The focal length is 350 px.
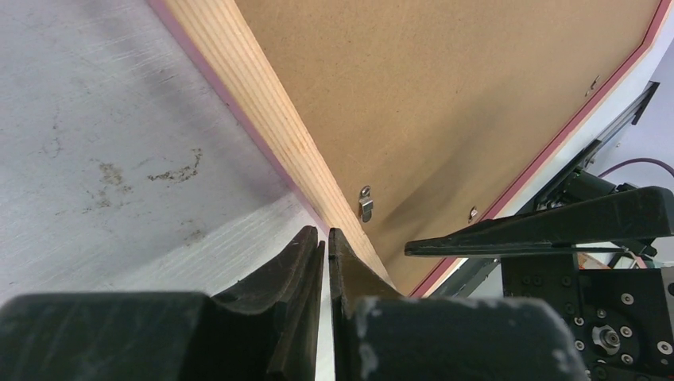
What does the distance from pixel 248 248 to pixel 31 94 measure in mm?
101

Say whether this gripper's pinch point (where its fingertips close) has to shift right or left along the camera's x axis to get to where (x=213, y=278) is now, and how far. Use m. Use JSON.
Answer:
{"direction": "left", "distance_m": 0.052}

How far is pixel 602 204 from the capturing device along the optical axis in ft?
0.541

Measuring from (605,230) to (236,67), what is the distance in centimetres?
17.8

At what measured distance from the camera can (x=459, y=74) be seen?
0.612 ft

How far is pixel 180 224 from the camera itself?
0.133 m

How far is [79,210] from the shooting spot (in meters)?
0.107

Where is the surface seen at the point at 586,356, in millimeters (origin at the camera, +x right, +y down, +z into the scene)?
(137, 88, 184)

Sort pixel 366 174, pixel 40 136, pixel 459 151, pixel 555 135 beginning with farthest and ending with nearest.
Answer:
pixel 555 135, pixel 459 151, pixel 366 174, pixel 40 136

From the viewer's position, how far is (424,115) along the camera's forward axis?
186mm

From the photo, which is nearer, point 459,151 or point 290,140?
point 290,140

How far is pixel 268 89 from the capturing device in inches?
4.31

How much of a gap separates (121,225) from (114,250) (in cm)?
1.1

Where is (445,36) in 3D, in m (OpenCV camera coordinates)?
(0.053, -0.075, 0.163)

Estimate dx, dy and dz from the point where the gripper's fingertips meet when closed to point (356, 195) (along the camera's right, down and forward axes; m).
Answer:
(0.016, -0.016, 0.034)

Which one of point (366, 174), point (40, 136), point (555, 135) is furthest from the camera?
point (555, 135)

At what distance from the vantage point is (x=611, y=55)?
340 millimetres

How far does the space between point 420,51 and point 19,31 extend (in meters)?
0.140

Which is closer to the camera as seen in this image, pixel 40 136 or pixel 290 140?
pixel 40 136

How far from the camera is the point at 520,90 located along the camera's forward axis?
248mm

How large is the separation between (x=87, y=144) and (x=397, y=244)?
0.197 metres

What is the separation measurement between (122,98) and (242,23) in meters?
0.041

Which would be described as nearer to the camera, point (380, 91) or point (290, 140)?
point (290, 140)

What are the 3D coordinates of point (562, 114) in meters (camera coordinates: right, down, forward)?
(0.226, -0.080, 0.338)

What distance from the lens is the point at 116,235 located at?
0.119 m

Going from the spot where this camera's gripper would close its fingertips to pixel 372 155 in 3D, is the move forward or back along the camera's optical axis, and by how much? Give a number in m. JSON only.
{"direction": "forward", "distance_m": 0.026}

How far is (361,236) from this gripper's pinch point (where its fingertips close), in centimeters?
4.6
